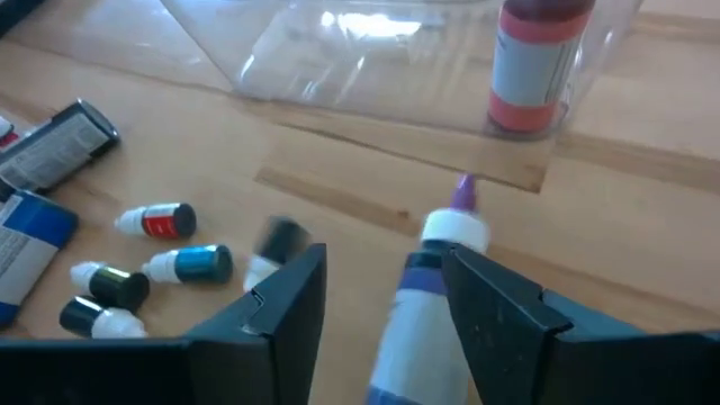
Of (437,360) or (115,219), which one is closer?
(437,360)

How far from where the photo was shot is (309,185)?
0.214 m

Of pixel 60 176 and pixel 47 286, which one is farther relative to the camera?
pixel 60 176

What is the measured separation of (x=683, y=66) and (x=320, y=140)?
0.208 meters

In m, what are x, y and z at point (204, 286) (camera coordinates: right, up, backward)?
(-0.083, -0.045, -0.197)

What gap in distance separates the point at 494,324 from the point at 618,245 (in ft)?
0.402

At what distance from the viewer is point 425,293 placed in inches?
5.65

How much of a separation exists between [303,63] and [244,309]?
0.237m

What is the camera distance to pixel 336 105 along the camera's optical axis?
241mm

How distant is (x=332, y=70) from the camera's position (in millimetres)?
258

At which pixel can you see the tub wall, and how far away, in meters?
[336,68], 0.259 meters

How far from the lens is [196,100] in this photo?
27.4 cm

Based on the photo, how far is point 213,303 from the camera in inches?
7.51

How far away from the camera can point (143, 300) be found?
199mm

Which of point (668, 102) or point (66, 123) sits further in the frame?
point (66, 123)

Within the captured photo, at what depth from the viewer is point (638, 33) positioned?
218 millimetres

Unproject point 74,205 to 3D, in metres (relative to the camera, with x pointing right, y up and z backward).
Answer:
(-0.194, -0.002, -0.248)

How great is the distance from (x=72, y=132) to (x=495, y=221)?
274mm
